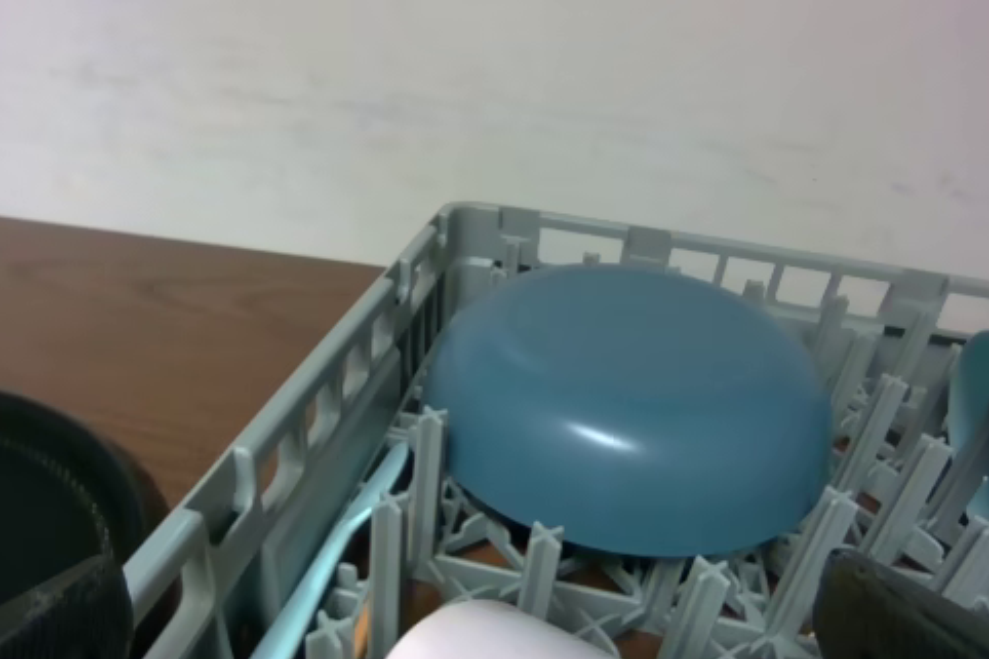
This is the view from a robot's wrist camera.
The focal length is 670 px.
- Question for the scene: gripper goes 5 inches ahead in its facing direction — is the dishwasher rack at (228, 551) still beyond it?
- No
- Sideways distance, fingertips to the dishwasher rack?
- Left: 3.3 inches
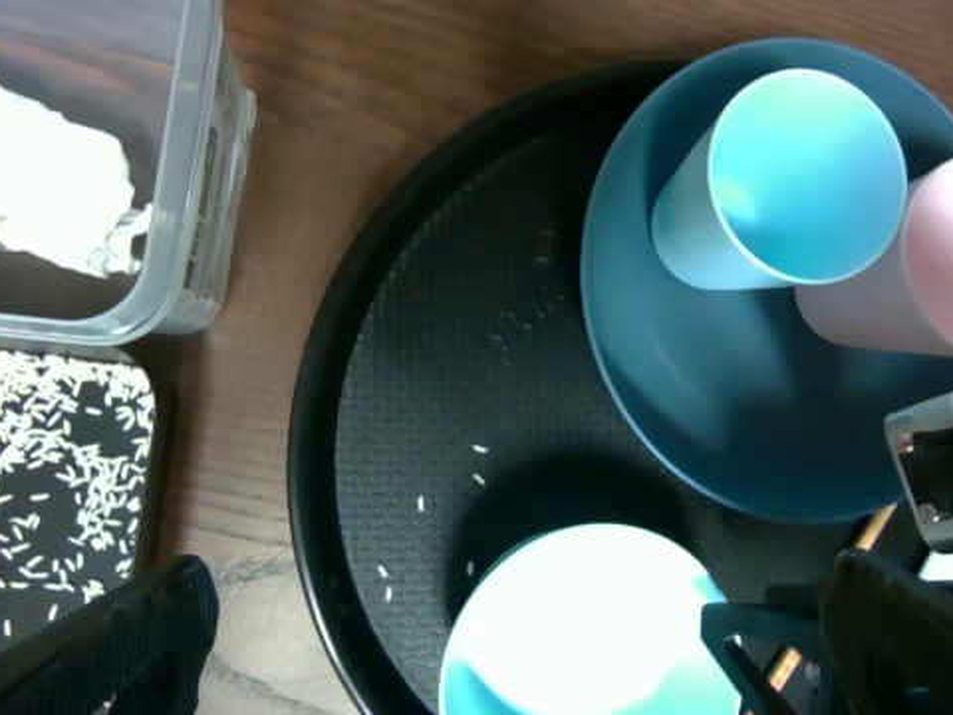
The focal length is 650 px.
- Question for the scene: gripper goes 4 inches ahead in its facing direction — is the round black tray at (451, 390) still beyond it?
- Yes
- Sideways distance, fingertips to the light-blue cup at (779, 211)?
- Right: 4.3 inches
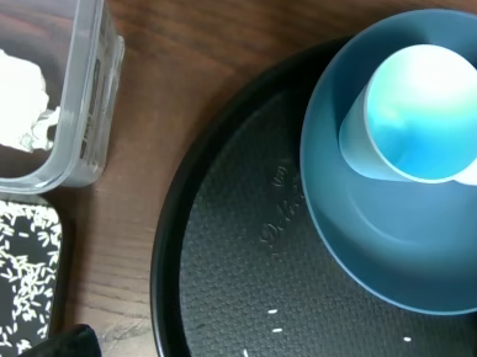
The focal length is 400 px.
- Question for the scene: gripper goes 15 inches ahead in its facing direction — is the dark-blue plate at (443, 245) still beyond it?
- No
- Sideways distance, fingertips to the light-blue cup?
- Right: 3.4 inches
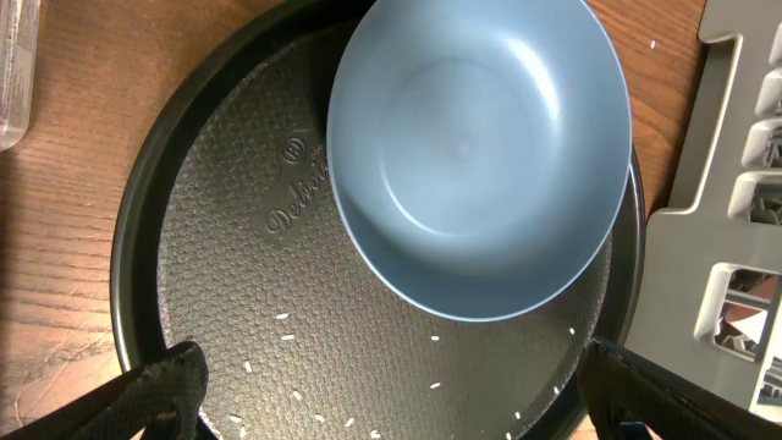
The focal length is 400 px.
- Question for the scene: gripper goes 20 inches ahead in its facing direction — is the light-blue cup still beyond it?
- No
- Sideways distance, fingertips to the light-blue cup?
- Right: 2.3 inches
